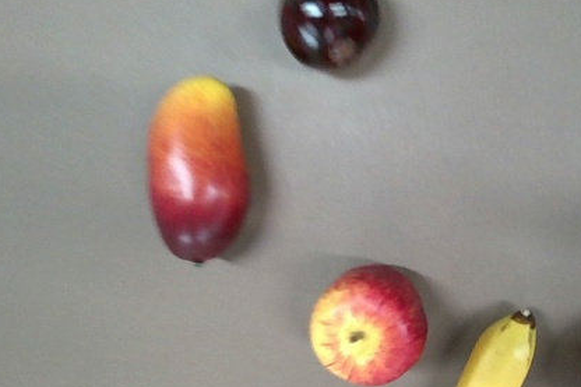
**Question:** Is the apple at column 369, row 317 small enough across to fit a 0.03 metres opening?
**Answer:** No

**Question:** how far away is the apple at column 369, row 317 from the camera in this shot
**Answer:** 0.316 metres

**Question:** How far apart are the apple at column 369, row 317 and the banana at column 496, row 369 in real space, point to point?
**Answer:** 0.088 metres

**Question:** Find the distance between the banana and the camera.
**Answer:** 0.334 metres

